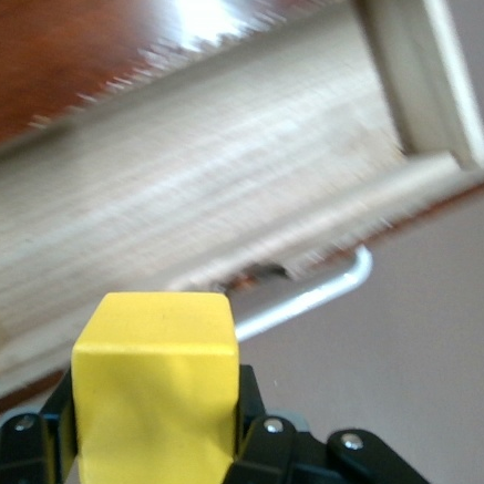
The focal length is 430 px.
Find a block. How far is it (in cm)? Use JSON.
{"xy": [156, 354], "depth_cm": 12.7}
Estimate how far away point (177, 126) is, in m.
0.27
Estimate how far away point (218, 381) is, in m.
0.13
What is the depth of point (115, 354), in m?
0.13
